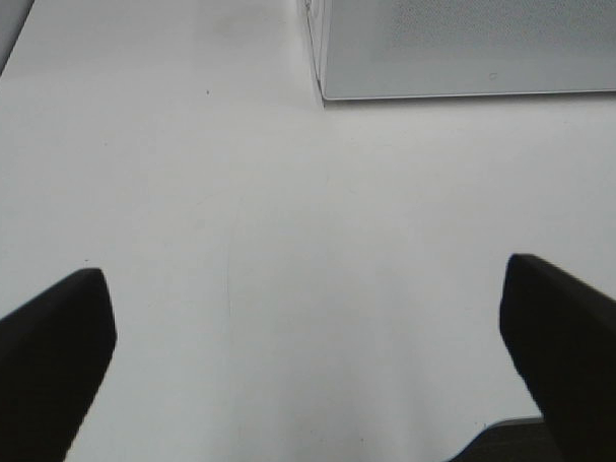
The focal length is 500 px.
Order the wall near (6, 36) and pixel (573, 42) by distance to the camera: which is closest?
pixel (573, 42)
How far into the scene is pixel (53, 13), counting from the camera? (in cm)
about 63.2 centimeters
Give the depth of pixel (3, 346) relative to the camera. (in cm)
about 8.5 centimeters
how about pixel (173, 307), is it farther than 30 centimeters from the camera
yes
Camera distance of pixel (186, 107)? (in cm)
about 53.7 centimeters
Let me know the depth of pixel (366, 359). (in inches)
about 14.9 inches
